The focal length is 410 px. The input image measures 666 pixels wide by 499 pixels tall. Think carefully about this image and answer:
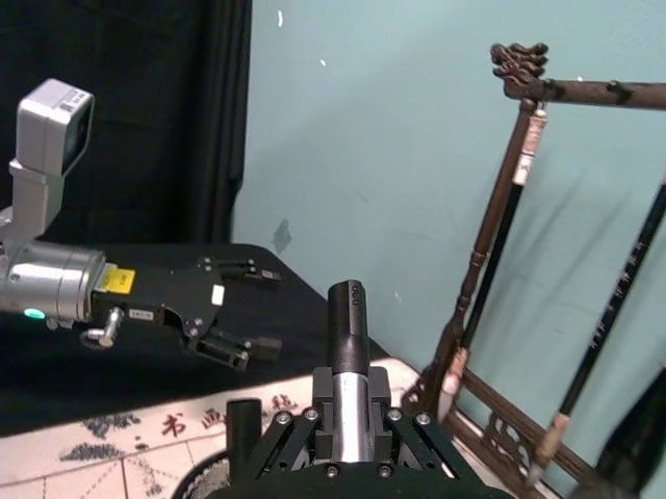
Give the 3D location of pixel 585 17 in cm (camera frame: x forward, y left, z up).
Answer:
(36.4, -22.8, 20.9)

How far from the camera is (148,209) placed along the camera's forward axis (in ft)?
3.051

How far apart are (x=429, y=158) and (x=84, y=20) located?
0.679 meters

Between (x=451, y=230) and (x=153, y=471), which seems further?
(x=451, y=230)

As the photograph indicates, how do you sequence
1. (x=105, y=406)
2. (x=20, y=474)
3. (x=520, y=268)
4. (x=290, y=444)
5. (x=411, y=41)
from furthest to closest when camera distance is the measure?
1. (x=411, y=41)
2. (x=520, y=268)
3. (x=105, y=406)
4. (x=20, y=474)
5. (x=290, y=444)

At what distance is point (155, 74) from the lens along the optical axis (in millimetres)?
849

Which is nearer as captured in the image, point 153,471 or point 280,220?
point 153,471

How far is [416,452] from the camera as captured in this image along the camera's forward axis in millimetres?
127

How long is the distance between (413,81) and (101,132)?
630mm

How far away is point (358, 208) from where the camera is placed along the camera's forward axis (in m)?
0.637

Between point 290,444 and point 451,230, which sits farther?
point 451,230

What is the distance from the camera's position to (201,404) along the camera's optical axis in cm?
40.6

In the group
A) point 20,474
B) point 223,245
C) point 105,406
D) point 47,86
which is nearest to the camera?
point 47,86

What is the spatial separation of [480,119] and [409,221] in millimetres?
156

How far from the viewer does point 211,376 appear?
450mm

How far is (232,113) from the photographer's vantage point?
95.8 centimetres

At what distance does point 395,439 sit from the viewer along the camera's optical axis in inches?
5.49

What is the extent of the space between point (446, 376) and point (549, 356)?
123 millimetres

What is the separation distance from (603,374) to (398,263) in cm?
27.4

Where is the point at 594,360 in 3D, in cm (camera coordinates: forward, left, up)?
(25.4, -16.5, -6.9)

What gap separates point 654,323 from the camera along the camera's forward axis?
325 millimetres

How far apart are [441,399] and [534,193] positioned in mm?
221

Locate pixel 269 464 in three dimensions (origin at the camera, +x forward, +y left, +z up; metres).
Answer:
(0.124, 0.019, -0.065)
